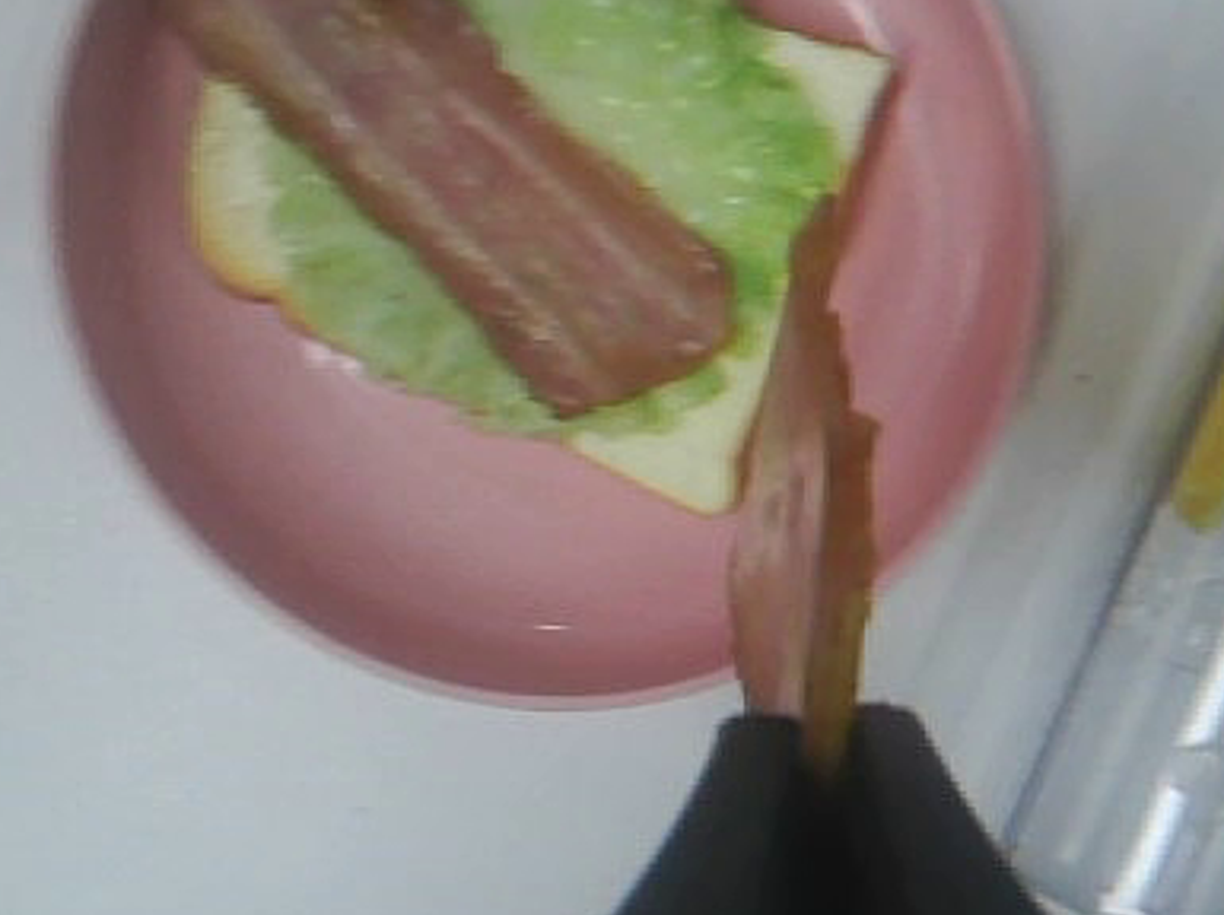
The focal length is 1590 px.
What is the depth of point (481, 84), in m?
0.324
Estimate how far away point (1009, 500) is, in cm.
36.3
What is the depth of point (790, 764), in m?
0.107
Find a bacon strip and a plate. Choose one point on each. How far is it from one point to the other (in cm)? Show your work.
Bacon strip: at (592, 287), depth ≈ 32.4 cm
Plate: at (484, 563), depth ≈ 34.8 cm
Difference across the image ≈ 6.5 cm
Depth difference = 34.8 - 32.4 = 2.4 cm
Total distance = √(difference across the image² + depth difference²) = √(6.5² + 2.4²) = 6.9 cm
